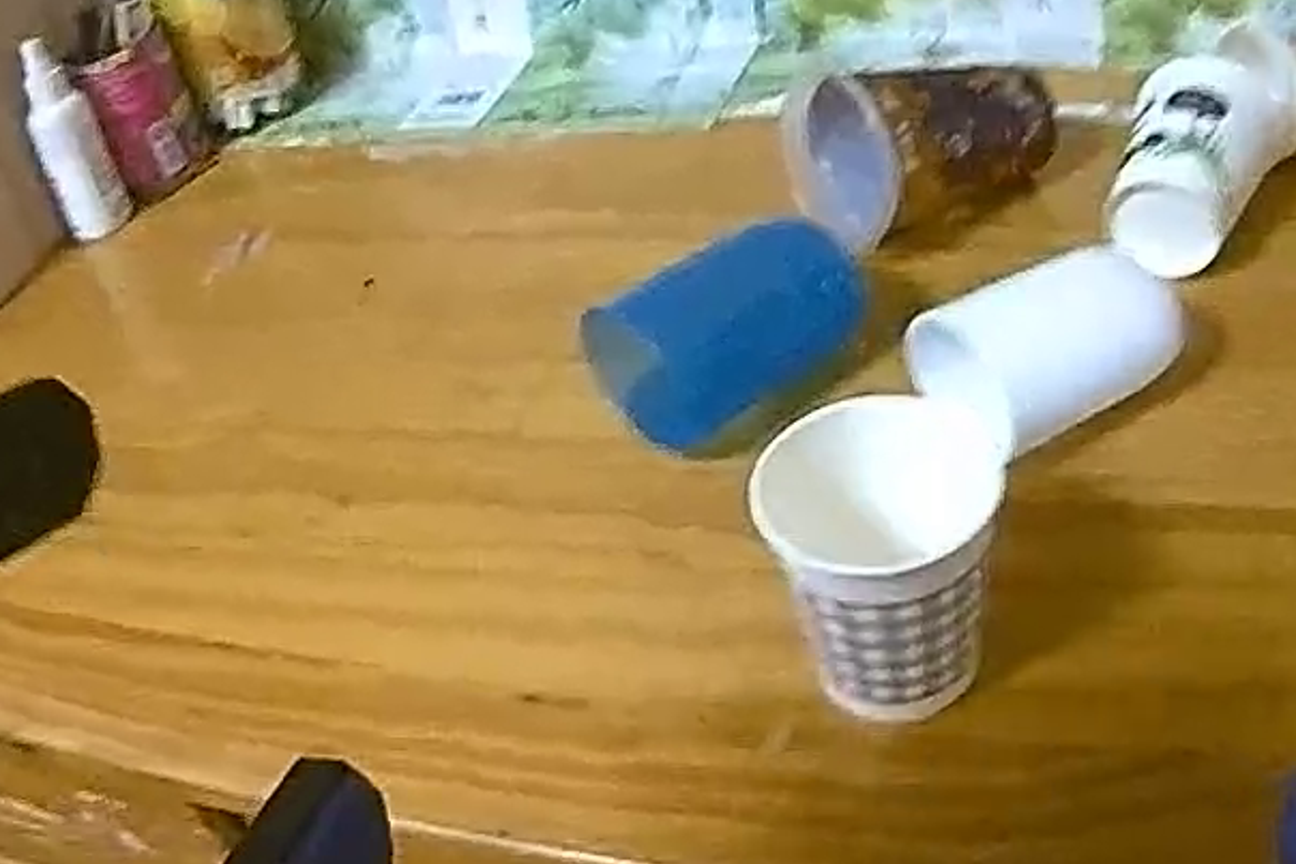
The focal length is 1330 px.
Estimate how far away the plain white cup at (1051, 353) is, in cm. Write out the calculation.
Real size ≈ 6.2 cm
Edges: (1015, 273), (1085, 425)
Apparent size = √((1085 - 1015)² + (425 - 273)²) = 167 px
Distance = focal length · real size / apparent size = 1330 · 6.2 / 167 = 49.4 cm
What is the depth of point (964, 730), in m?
0.41
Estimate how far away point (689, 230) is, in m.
0.65
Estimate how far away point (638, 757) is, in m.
0.41
